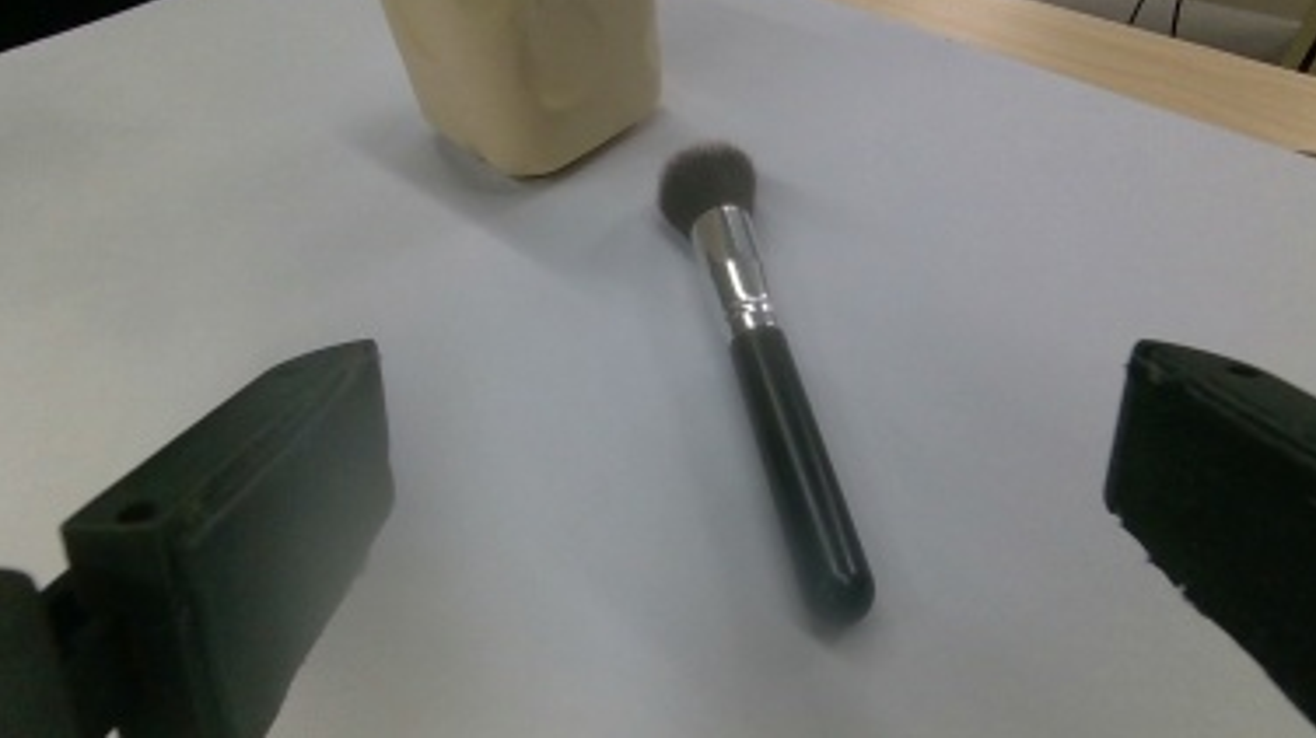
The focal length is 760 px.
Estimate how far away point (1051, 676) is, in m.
0.161
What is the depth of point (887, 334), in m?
0.228
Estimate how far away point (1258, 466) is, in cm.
7.1
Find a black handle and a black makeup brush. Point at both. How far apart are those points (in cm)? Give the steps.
Black handle: pixel (831, 564), depth ≈ 16.6 cm
Black makeup brush: pixel (708, 190), depth ≈ 24.8 cm
Difference across the image ≈ 9.8 cm
Depth difference = 24.8 − 16.6 = 8.2 cm
Distance = √(difference across the image² + depth difference²) = √(9.8² + 8.2²) = 12.8 cm
